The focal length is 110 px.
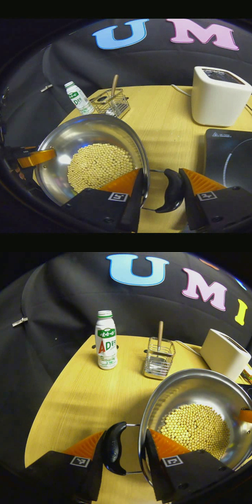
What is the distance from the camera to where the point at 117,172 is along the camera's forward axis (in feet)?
0.60

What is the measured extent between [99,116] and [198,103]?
0.736ft

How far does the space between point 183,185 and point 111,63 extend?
2.602 feet

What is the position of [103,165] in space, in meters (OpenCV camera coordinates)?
(-0.051, 0.089, 0.201)

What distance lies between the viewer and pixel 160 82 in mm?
594

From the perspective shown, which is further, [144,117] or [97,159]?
[144,117]

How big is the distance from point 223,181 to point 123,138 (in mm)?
209

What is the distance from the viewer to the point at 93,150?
0.774ft

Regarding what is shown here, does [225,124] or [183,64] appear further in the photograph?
[183,64]

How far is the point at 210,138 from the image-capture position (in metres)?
0.16

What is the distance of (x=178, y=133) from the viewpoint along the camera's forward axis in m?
0.25

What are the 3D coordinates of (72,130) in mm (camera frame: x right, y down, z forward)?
(-143, 8, 241)

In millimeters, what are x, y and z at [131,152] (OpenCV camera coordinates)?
(10, 54, 191)

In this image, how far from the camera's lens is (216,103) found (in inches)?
6.27

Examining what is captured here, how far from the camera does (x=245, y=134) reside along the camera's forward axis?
11.9cm

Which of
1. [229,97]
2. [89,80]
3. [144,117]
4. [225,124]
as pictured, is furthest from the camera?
[89,80]

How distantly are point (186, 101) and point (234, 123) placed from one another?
20.1 cm

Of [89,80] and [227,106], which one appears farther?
[89,80]

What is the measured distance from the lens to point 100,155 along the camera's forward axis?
222 millimetres

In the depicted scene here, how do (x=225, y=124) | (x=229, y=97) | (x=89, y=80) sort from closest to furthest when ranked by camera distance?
(x=229, y=97)
(x=225, y=124)
(x=89, y=80)

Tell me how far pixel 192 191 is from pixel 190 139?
0.19 meters

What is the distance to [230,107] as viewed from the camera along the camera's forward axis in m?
0.14

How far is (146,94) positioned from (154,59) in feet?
0.89
